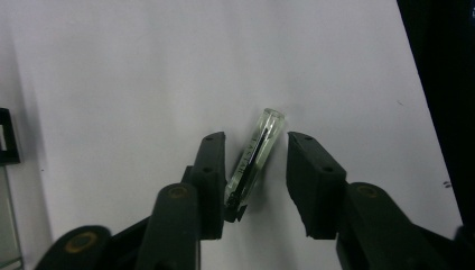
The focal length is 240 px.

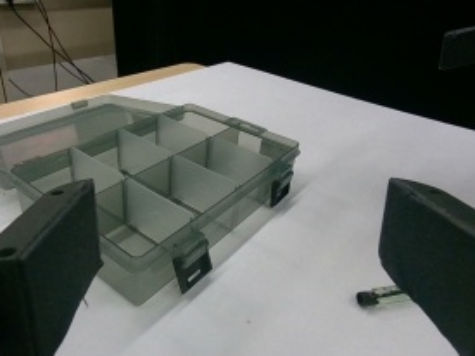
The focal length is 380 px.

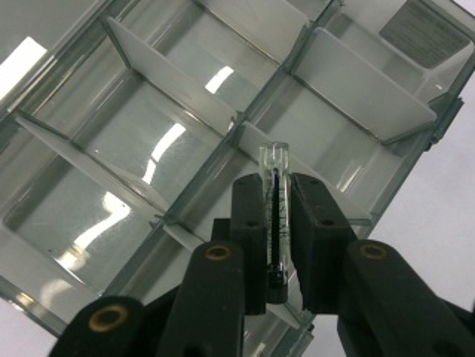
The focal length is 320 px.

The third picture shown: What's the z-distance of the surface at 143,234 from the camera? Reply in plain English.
Close to 153 mm.
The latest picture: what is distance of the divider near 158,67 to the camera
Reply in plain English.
I'd say 131 mm.
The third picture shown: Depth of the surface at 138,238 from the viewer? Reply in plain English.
The surface at 138,238 sits about 152 mm away.
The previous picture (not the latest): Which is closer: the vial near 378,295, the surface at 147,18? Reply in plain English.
The vial near 378,295 is in front.
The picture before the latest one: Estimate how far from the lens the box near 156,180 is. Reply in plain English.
I'd estimate 283 mm.
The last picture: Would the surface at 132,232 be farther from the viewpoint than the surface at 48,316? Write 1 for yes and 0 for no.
1
